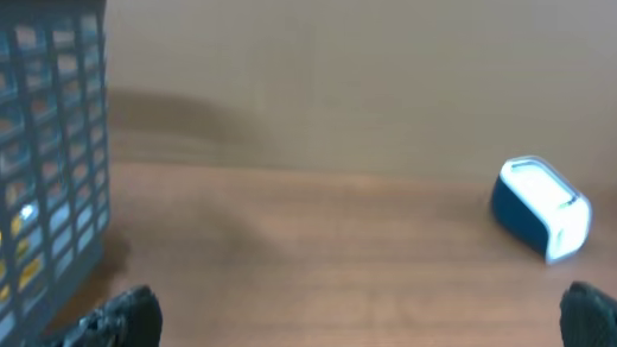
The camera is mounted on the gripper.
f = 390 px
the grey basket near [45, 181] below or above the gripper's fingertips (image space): Above
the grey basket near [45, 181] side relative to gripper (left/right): Left
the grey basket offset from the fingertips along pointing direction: 17.1 cm
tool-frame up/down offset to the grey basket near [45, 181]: Down 5.6 cm
